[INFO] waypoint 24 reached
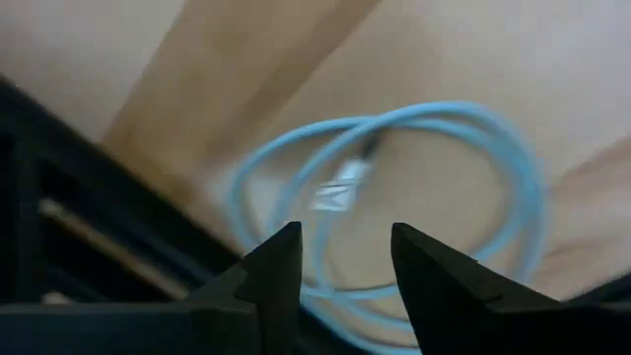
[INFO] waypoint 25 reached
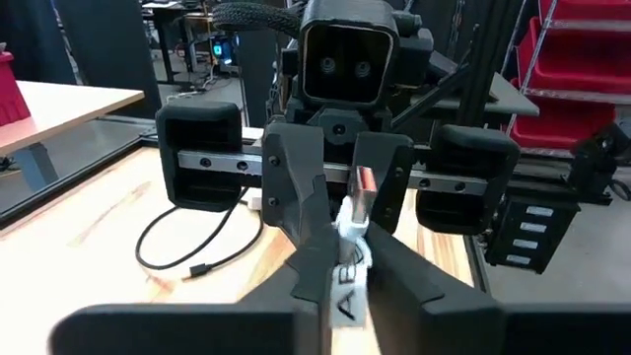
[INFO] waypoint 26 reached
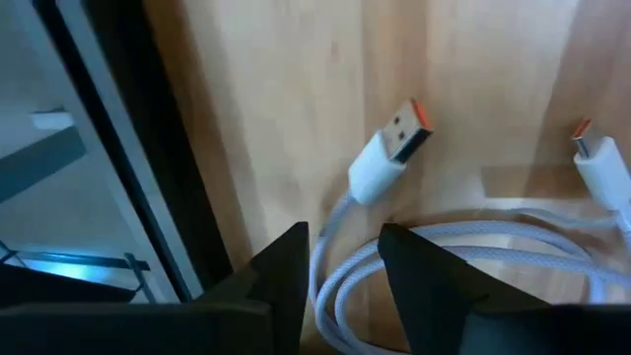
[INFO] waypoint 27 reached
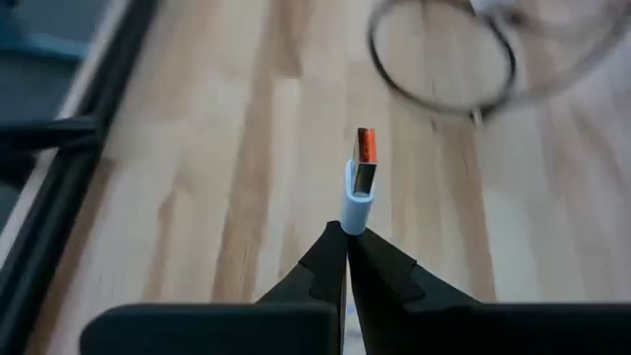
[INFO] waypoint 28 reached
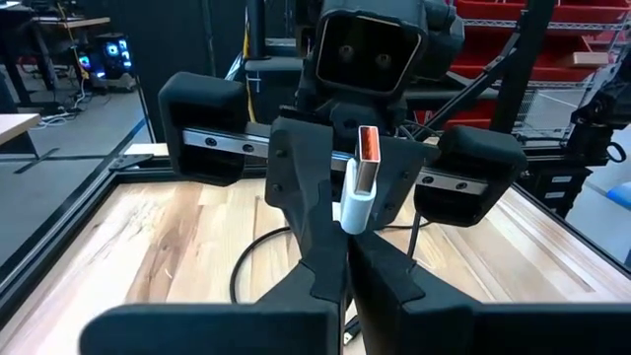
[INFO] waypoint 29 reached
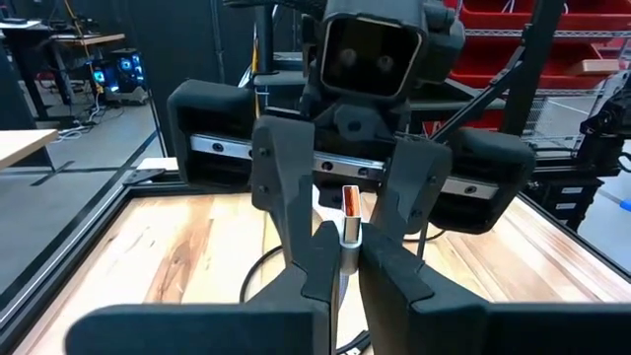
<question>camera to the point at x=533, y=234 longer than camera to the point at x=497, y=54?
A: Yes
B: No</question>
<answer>B</answer>
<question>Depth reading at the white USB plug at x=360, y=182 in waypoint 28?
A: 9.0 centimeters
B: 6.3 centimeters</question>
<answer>A</answer>
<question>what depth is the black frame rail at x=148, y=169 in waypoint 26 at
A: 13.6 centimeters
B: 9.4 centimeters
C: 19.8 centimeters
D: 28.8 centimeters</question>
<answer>B</answer>
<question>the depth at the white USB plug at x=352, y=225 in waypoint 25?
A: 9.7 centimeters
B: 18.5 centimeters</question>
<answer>A</answer>
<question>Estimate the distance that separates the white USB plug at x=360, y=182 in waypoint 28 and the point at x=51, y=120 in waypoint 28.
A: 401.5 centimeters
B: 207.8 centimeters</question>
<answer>A</answer>
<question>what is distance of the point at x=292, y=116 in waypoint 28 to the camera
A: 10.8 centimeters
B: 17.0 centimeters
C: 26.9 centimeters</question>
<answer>B</answer>
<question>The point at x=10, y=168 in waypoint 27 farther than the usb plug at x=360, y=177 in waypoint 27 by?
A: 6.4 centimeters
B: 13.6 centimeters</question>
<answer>B</answer>
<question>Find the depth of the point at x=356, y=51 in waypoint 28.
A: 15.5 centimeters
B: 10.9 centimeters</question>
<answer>A</answer>
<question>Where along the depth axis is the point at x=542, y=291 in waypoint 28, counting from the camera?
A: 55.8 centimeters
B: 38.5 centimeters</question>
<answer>B</answer>
